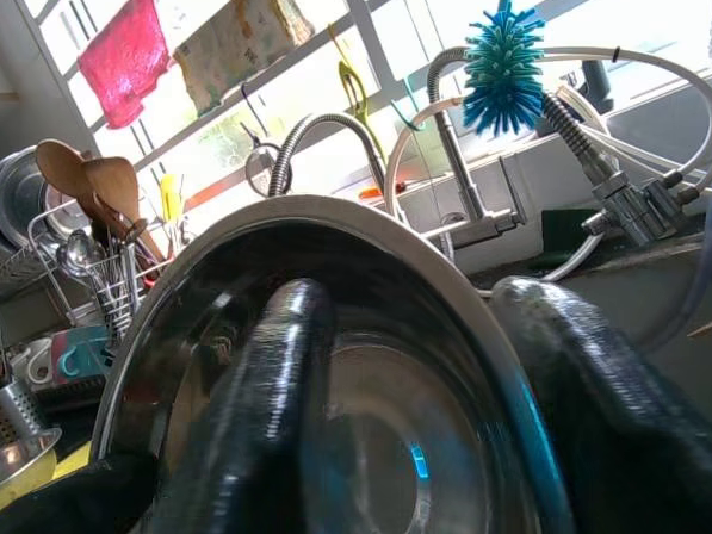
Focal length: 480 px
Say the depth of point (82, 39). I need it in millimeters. 850
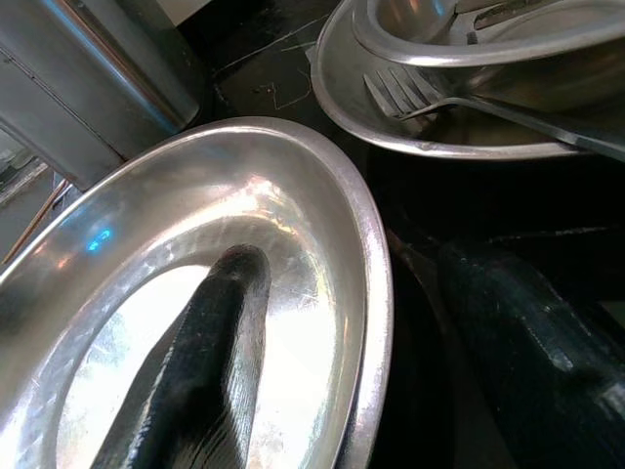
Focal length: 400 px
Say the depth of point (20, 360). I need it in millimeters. 169
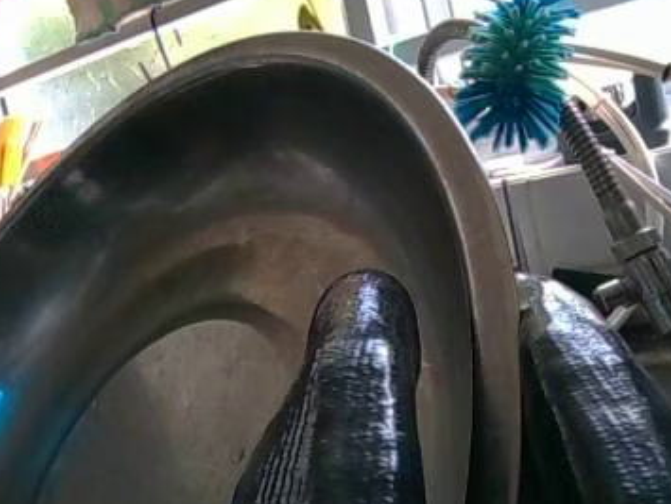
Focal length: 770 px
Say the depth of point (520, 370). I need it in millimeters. 81
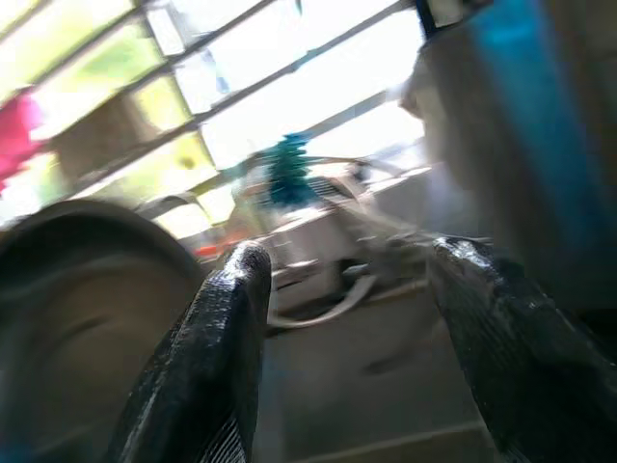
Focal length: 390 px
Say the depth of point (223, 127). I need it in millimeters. 648
